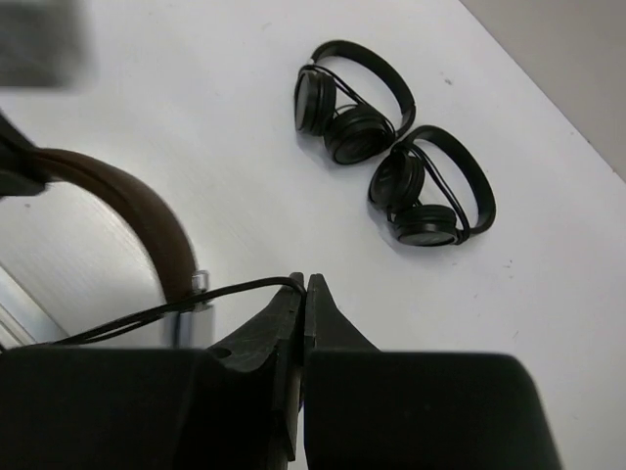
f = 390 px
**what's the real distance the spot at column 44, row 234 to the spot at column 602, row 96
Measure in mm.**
726 millimeters

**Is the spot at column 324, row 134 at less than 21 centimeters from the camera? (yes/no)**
No

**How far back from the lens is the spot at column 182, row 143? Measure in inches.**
15.8 inches

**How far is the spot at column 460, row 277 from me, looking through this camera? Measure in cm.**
46.6 centimeters

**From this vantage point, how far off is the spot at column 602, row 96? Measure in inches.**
22.0 inches

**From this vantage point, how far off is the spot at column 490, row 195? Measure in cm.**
48.5 centimeters

